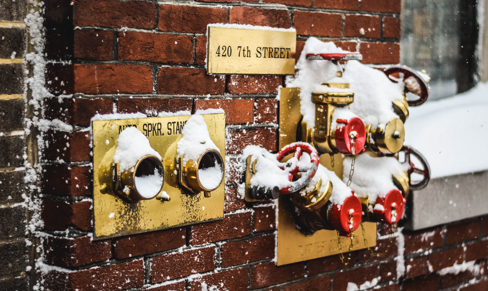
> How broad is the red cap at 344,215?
roughly 0.10m
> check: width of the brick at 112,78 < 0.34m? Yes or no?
yes
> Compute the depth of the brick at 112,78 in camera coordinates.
roughly 1.48m
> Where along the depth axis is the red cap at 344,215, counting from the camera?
roughly 1.66m
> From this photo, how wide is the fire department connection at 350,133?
roughly 0.44m
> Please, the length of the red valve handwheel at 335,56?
roughly 0.14m
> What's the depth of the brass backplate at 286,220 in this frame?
roughly 1.76m
